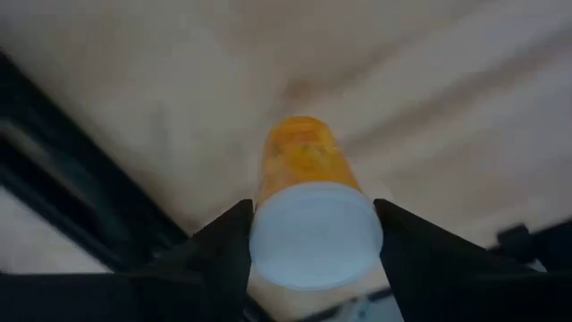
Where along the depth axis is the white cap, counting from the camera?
around 3.3 inches
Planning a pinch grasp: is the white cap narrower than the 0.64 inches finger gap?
no
